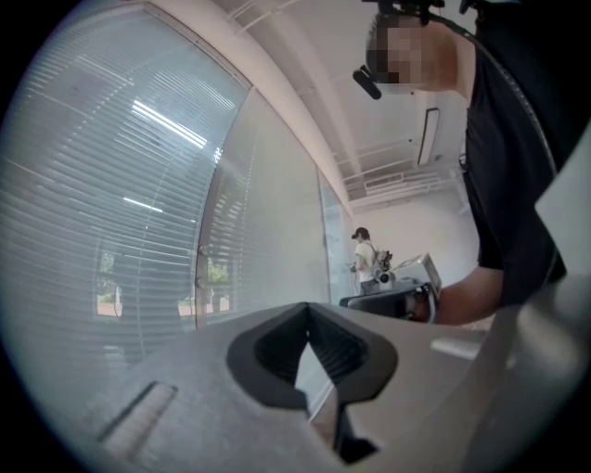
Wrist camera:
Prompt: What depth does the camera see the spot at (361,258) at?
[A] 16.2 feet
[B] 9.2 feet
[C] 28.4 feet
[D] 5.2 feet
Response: D

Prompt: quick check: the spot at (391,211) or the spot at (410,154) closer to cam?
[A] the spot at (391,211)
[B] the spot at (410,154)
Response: B

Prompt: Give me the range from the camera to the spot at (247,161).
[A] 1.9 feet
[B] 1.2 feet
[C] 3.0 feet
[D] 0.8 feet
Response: A

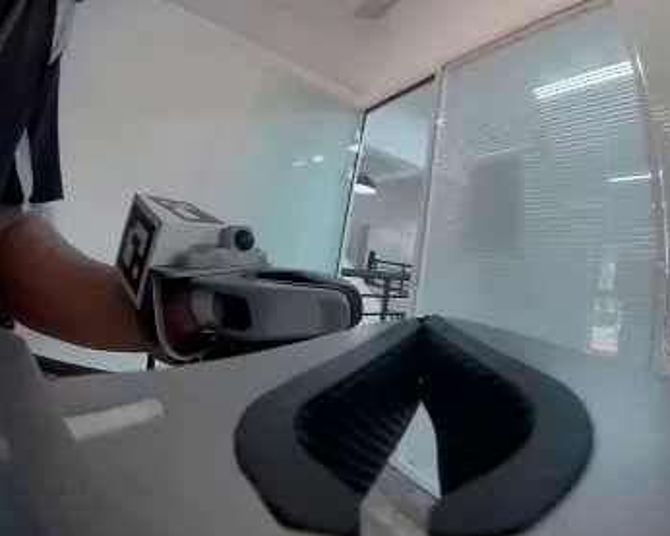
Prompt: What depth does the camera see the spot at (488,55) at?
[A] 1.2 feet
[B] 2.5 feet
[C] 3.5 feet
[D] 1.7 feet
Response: C

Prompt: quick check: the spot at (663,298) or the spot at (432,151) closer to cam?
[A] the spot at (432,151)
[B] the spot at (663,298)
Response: B

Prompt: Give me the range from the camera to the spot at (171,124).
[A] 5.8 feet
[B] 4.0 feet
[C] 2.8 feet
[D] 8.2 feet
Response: A

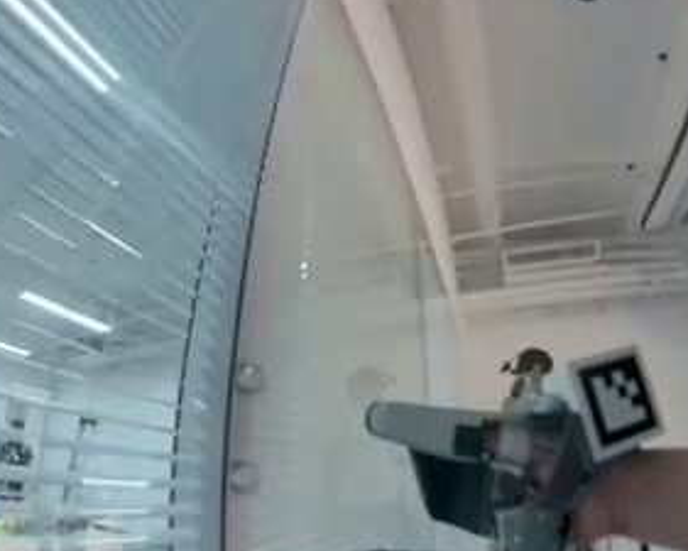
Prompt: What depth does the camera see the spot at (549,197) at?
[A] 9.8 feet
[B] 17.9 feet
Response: A

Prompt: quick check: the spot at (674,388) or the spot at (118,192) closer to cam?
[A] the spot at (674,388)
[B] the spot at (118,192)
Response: B

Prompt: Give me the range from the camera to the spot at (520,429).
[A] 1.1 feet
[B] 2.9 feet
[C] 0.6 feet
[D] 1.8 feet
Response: C

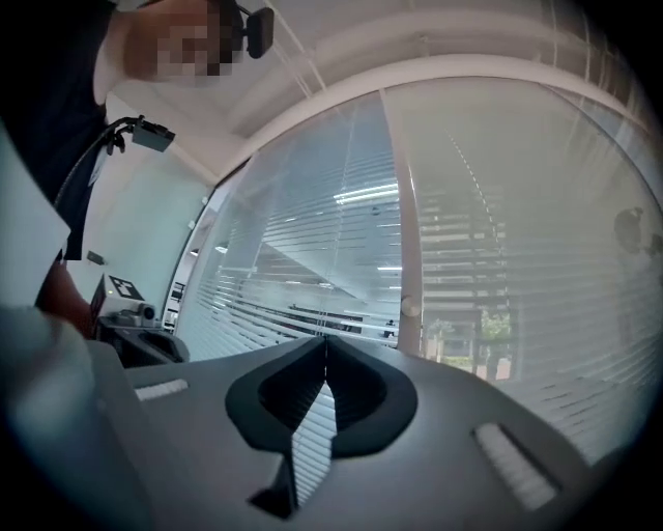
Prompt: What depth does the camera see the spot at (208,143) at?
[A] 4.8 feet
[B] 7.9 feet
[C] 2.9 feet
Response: A

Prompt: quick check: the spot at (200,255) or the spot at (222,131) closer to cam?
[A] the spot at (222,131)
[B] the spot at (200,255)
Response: B

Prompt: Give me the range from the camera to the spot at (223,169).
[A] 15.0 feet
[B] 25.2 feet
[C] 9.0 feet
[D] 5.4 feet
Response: D

